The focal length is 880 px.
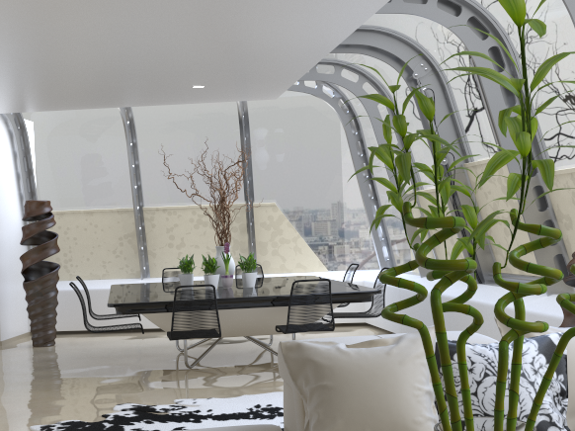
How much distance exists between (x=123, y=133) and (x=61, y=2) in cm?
619

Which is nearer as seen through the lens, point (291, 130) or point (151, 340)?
point (151, 340)

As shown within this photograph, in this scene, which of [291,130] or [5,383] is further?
[291,130]

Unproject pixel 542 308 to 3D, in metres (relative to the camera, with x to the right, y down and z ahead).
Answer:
(2.00, 0.73, 6.91)

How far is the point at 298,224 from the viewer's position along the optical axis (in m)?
12.2

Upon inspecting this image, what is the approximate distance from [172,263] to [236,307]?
4.68 metres

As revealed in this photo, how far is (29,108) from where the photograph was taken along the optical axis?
1039cm

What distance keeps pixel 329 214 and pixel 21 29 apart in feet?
20.8

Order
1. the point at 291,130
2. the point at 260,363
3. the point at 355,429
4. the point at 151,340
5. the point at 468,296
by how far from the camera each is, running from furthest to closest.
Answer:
the point at 291,130
the point at 151,340
the point at 260,363
the point at 355,429
the point at 468,296

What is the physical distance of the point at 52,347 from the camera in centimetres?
1068

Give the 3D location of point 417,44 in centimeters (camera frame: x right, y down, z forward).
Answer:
(125, -164, 855)

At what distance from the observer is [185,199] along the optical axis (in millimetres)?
12157

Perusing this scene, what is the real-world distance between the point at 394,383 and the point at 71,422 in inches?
149

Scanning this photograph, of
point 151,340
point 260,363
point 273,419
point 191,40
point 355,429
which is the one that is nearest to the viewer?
point 355,429

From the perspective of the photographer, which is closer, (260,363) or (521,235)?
(521,235)

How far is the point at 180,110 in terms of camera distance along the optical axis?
11721 millimetres

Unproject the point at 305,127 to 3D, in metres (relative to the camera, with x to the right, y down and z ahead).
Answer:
(0.24, -1.18, 11.81)

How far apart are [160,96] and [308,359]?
7.06 m

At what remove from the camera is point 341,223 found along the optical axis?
1216 centimetres

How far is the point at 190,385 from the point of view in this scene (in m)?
7.71

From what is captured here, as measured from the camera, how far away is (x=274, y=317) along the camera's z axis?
27.2 feet

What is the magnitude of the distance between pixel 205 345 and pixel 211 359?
115 cm

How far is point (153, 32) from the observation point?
22.2 ft
